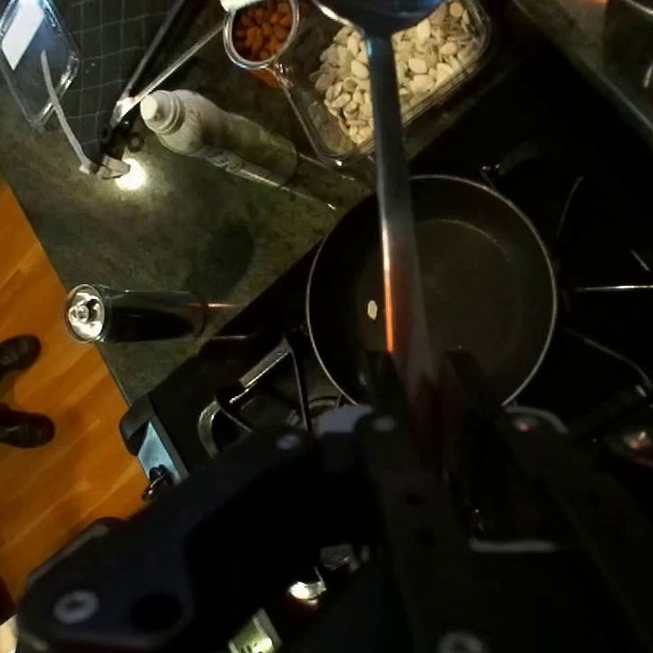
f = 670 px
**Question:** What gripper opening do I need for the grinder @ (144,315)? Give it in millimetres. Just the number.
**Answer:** 50

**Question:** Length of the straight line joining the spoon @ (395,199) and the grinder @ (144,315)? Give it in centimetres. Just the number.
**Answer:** 53.6

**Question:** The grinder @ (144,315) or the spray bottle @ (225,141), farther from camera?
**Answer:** grinder

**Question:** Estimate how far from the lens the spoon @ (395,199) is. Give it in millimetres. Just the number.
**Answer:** 159

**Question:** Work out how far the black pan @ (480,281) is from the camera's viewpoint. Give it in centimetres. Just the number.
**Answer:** 54.0

